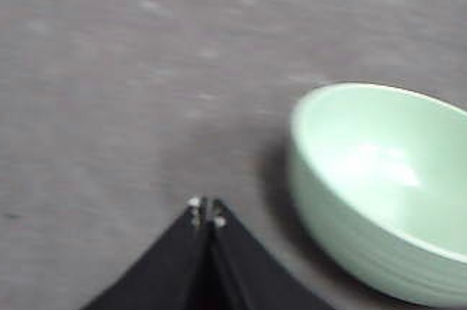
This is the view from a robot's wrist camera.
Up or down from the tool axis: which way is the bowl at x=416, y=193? Down.
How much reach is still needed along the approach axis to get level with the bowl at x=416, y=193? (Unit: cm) Approximately 21.7 cm.
